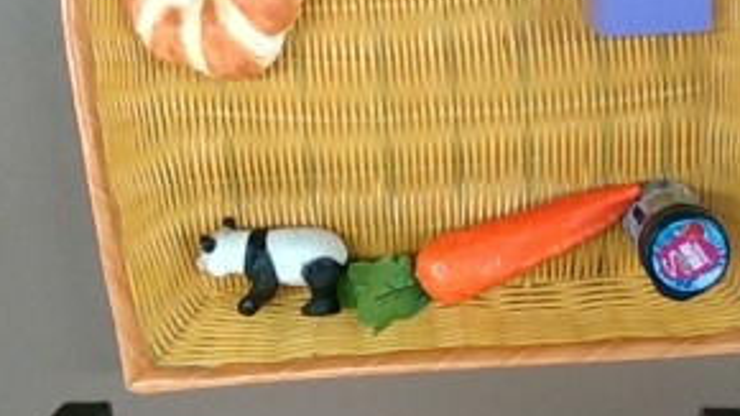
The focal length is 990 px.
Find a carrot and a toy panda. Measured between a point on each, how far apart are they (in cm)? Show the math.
Carrot: at (491, 253), depth ≈ 59.0 cm
Toy panda: at (274, 259), depth ≈ 59.2 cm
Offset in the image plane ≈ 13.0 cm
Depth offset = 59.2 - 59.0 = 0.2 cm
Distance = sqrt(offset in the image plane^2 + depth offset^2) = sqrt(13.0^2 + 0.2^2) = 13.0 cm
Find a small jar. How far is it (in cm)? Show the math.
Position in the image: (682, 246)
Edges: (641, 260), (709, 215)
Size in pixels = sqrt((709 - 641)^2 + (260 - 215)^2) = 82 px
True size ≈ 4.4 cm
Distance from the camera = focal length * true size / size in pixels = 990 * 4.4 / 82 = 53.1 cm
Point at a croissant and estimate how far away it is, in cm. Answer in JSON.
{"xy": [223, 19], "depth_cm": 55.6}
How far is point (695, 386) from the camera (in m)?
0.638
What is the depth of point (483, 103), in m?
0.610
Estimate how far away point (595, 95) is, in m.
0.608
